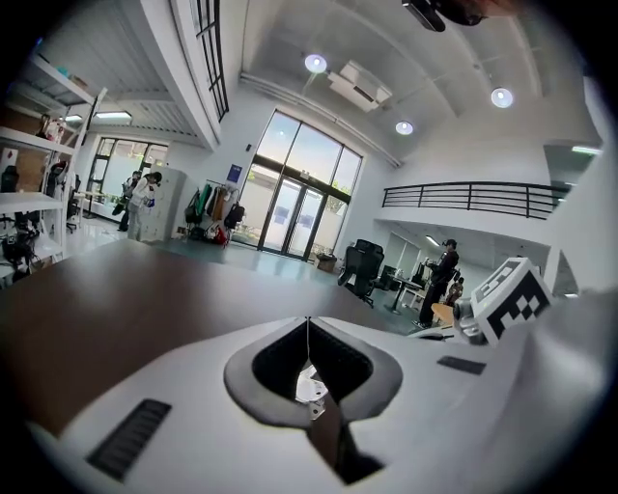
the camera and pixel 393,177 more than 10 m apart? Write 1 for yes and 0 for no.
0

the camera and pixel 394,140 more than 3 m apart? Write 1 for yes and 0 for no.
1

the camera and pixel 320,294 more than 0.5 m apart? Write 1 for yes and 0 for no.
1

